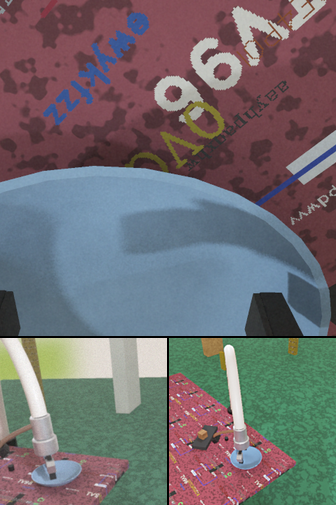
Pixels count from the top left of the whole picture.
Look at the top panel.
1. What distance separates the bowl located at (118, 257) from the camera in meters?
Roughly 0.151 m
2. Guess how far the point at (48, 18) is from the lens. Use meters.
Roughly 0.107 m
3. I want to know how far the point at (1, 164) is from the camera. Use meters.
Roughly 0.131 m
